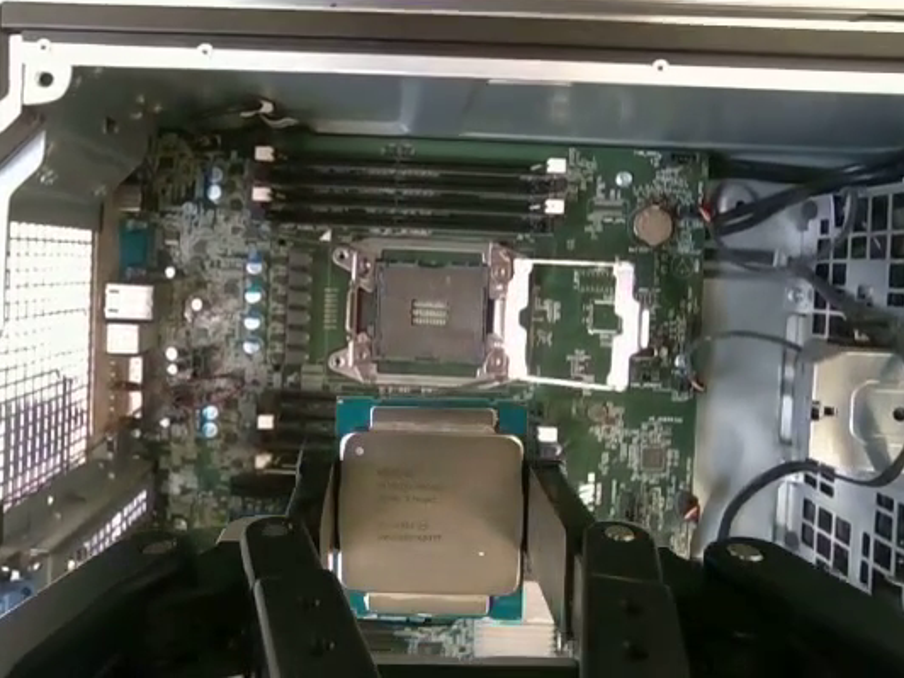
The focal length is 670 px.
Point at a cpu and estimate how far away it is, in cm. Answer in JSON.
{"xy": [429, 515], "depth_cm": 15.6}
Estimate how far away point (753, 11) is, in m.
0.368
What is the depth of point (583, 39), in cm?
20.1
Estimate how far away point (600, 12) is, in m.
0.370
